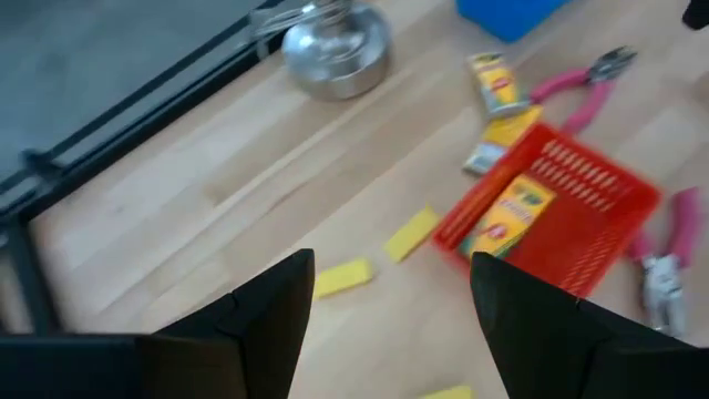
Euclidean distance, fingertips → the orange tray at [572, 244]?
29.0 cm
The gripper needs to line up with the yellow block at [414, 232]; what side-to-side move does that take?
4.4 cm right
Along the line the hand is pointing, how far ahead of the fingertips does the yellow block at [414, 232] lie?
22.1 cm
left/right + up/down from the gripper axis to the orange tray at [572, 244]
18.7 cm right, then 9.2 cm down
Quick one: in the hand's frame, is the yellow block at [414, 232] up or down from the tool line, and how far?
8.9 cm down
